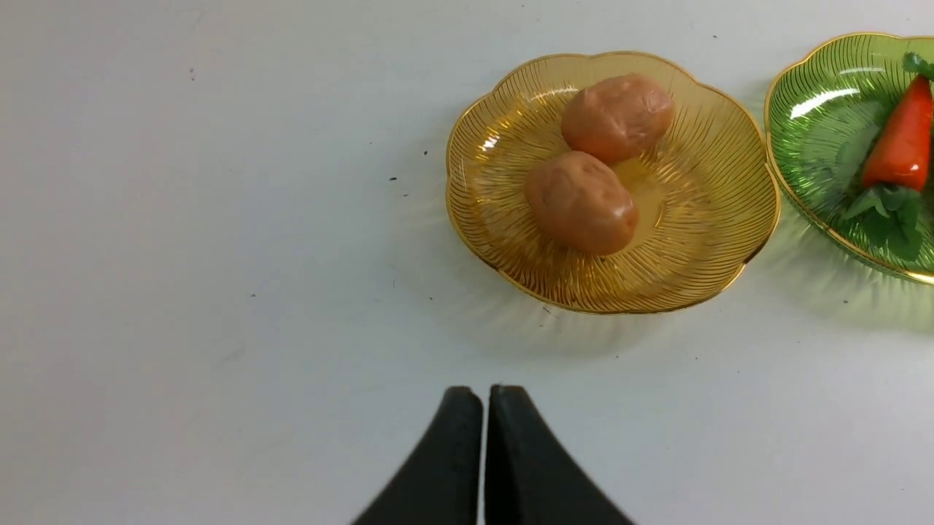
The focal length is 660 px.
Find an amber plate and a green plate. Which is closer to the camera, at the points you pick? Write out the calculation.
Amber plate: pixel (700, 277), depth ≈ 47.3 cm
Green plate: pixel (810, 146), depth ≈ 54.7 cm
Compare the depths: 47.3 < 54.7
Closer: amber plate
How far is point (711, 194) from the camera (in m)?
0.513
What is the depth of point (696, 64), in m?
0.605
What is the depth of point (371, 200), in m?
0.541
